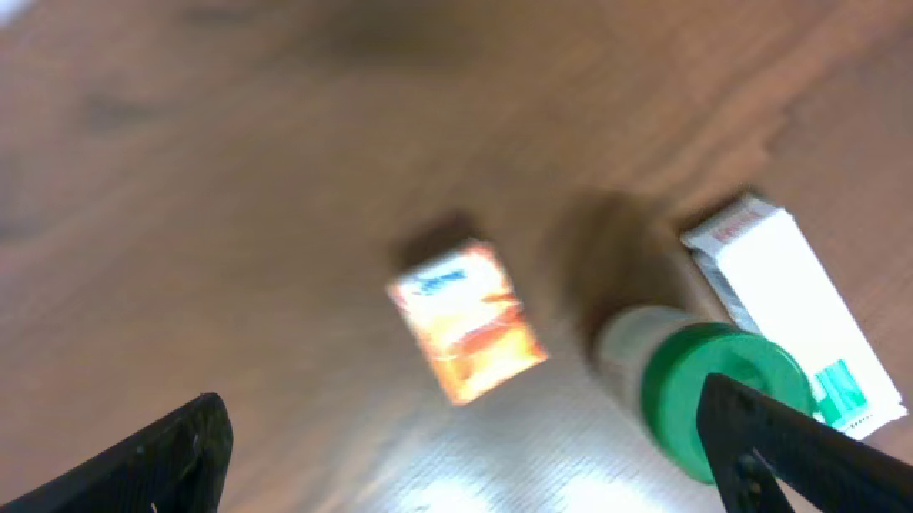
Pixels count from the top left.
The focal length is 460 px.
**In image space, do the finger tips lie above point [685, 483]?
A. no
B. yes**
B

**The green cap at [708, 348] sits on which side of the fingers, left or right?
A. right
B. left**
A

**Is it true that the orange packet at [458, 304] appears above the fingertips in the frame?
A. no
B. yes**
B

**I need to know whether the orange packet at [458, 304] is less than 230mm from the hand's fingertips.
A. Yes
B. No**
A

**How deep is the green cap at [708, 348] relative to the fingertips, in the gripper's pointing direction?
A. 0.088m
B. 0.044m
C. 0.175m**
A

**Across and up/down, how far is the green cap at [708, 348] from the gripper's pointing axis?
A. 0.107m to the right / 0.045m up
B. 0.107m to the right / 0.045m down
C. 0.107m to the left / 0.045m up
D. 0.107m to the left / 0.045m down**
B

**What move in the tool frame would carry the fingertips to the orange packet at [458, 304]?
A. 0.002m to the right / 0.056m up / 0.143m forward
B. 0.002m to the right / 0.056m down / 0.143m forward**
B

